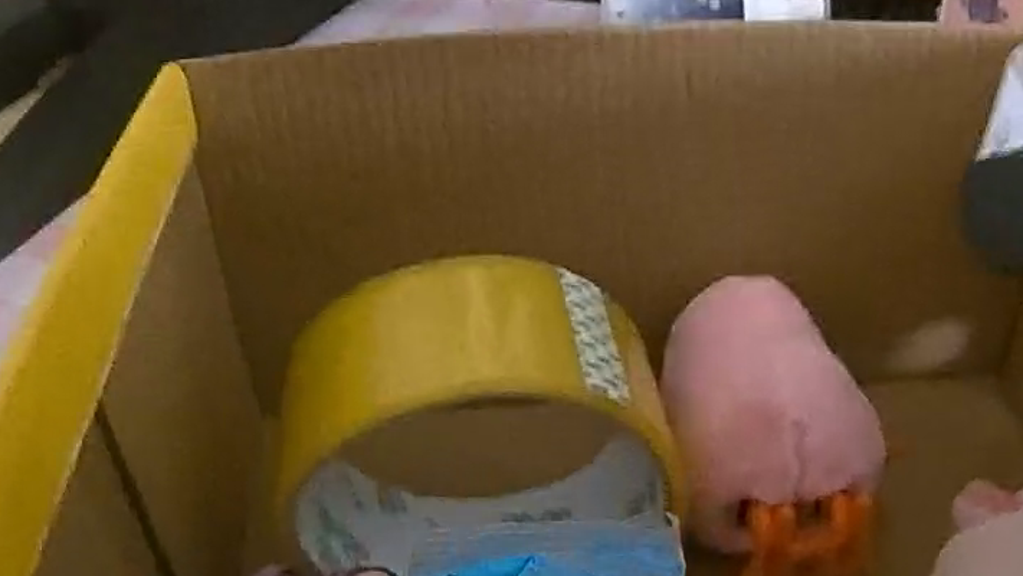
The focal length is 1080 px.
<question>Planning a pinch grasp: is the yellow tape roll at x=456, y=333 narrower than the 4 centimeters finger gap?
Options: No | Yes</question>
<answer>No</answer>
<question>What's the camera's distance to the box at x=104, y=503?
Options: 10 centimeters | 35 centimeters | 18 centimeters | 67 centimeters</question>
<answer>18 centimeters</answer>
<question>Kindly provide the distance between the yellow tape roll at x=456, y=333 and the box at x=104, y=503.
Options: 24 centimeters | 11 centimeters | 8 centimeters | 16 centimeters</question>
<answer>8 centimeters</answer>
